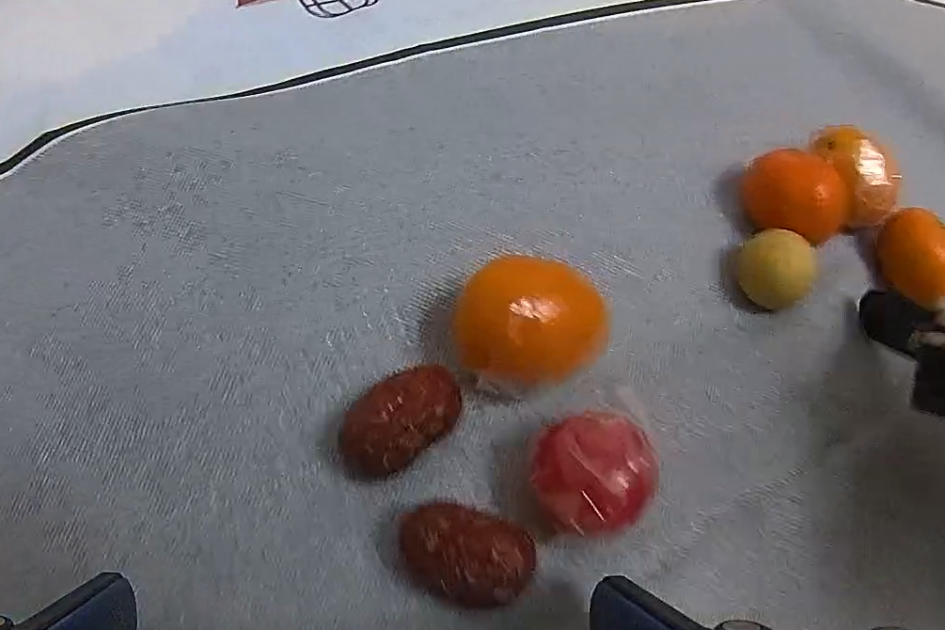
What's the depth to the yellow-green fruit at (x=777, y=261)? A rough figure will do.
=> 19 centimeters
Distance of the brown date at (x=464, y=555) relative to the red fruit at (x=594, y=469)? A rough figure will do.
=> 4 centimeters
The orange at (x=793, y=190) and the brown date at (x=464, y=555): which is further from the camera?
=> The orange
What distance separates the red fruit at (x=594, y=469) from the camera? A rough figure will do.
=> 16 centimeters
